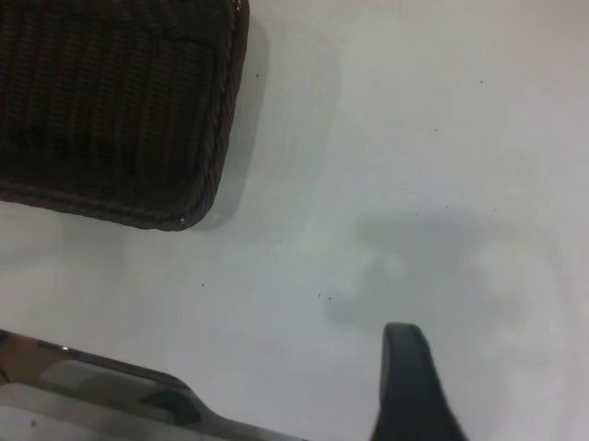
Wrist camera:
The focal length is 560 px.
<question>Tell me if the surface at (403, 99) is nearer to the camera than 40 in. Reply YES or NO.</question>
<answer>YES</answer>
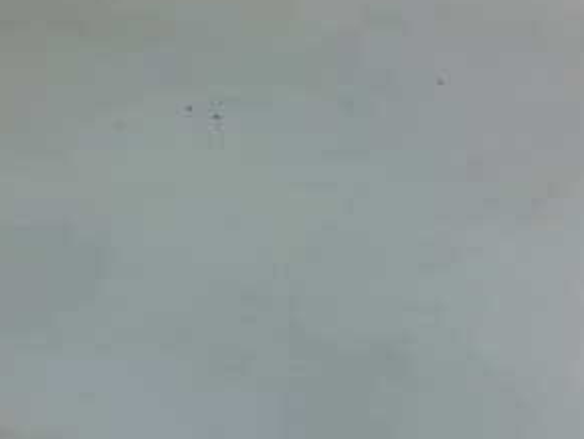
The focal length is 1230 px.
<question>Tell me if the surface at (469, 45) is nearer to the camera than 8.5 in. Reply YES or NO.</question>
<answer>NO</answer>
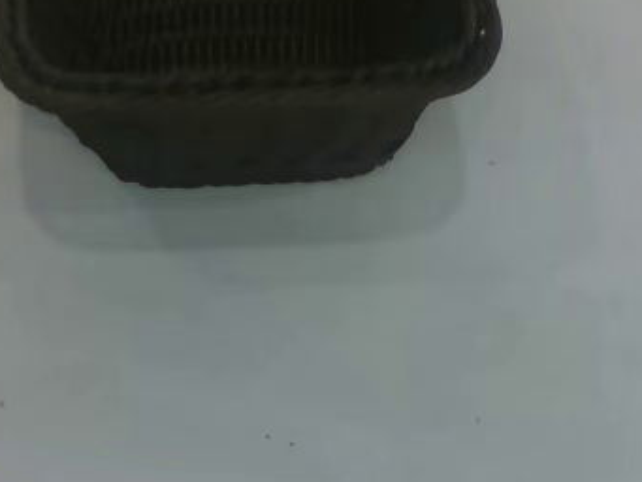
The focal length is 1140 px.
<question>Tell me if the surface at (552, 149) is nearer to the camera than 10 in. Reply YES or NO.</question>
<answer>NO</answer>
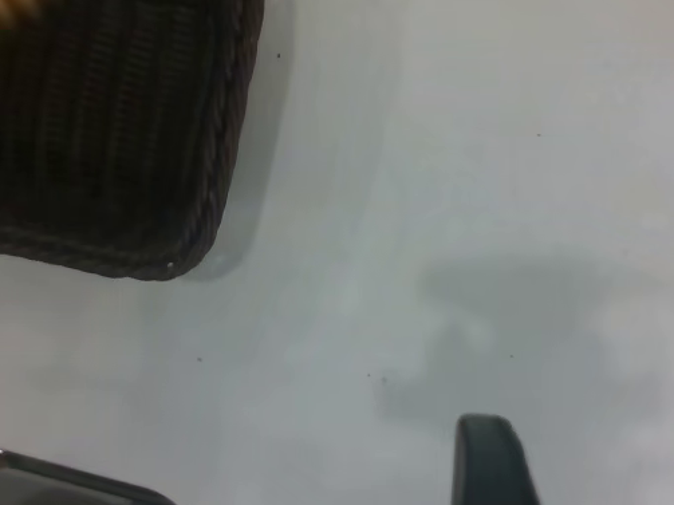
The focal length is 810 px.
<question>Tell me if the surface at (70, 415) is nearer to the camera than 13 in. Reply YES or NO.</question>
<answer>NO</answer>
